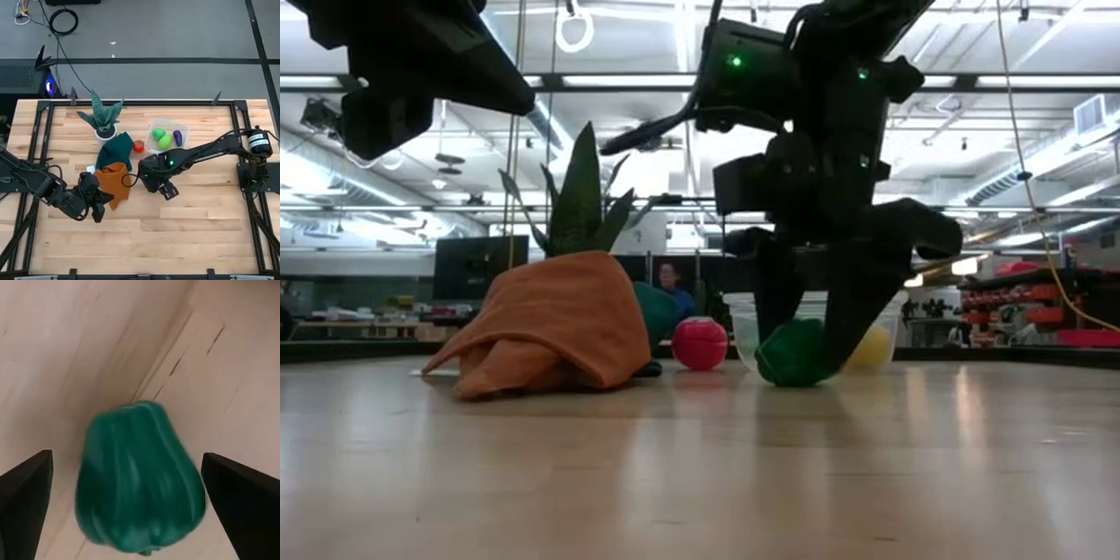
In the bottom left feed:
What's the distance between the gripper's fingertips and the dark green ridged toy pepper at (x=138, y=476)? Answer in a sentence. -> The dark green ridged toy pepper at (x=138, y=476) is located 1.5 cm from the end effector's fingertips.
